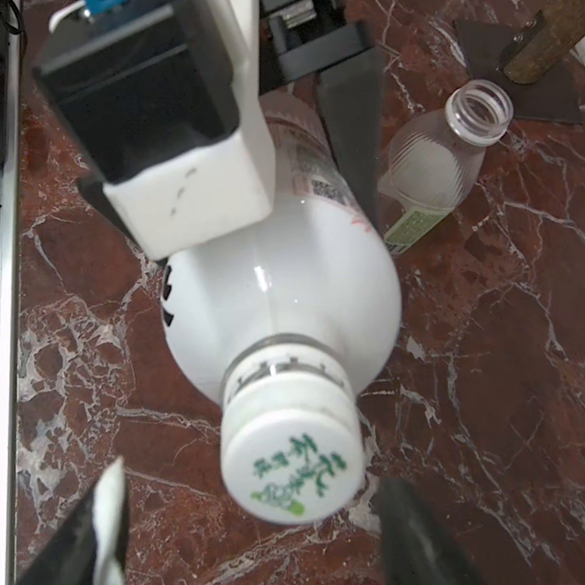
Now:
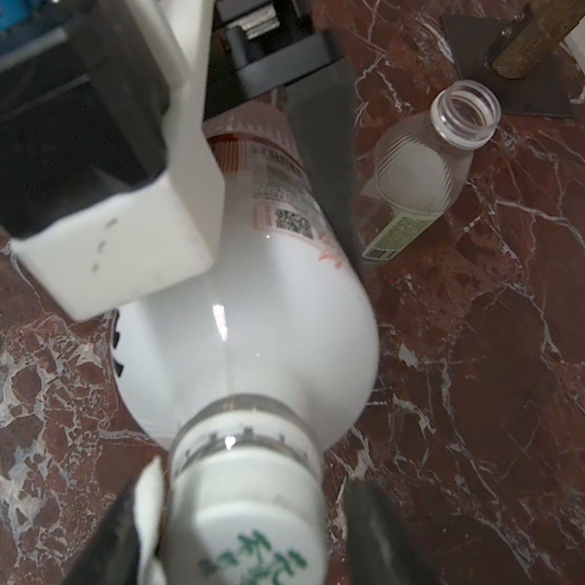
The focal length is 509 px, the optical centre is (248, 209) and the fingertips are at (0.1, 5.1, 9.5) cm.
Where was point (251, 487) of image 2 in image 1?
[300, 399]
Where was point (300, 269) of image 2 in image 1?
[334, 231]
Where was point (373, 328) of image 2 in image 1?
[397, 288]
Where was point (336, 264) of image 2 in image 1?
[365, 229]
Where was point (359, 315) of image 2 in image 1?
[385, 274]
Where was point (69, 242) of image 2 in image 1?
[154, 188]
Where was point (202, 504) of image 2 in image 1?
[258, 413]
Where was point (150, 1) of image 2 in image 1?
out of view
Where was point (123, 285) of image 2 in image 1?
[195, 228]
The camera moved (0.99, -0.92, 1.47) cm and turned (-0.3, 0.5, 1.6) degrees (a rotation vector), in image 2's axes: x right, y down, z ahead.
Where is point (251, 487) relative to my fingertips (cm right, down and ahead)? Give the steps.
In image 1: (300, 399)
Lens distortion: small
With the camera's turn undone = (300, 399) rotated by (0.3, -0.5, -1.6) degrees = (301, 394)
Disparity in y = 394 − 487 = -93 px
Pixels from centre = 394 − 209 = 185 px
Depth = (focal length × move down − pixels from centre × move ahead) ÷ disparity = (509 × (-0.92) − 185 × 1.47) ÷ (-93) = (-468.28 − 271.95) ÷ (-93) = -740.23 ÷ (-93) = 8.0 cm
Right of the camera ≈ 0.1 cm
Down from the camera ≈ 4.1 cm
From the fingertips = (right, down, depth) − fingertips = (0.1, 4.1, 8.0) − (0.1, 5.1, 9.5) = (0.0, -1.0, -1.5) cm
Between the fingers? maybe
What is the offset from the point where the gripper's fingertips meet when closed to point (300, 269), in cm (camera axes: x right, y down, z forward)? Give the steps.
In image 1: (334, 231)
Lens distortion: small
With the camera's turn undone = (334, 231) rotated by (0.3, -0.5, -1.6) degrees = (330, 226)
Disparity in y = 226 − 269 = -43 px
Pixels from centre = 226 − 209 = 17 px
Depth = (focal length × move down − pixels from centre × move ahead) ÷ disparity = (509 × (-0.92) − 17 × 1.47) ÷ (-43) = (-468.28 − 24.99) ÷ (-43) = -493.27 ÷ (-43) = 11.5 cm
Right of the camera = (x − centre x) × depth ÷ focal length = (300 − 248) × 11.5 ÷ 509 = 1.2 cm
Down from the camera = (y − centre y) × depth ÷ focal length = (269 − 209) × 11.5 ÷ 509 = 1.4 cm
From the fingertips = (right, down, depth) − fingertips = (1.2, 1.4, 11.5) − (0.1, 5.1, 9.5) = (1.1, -3.7, 2.0) cm
Between the fingers? no
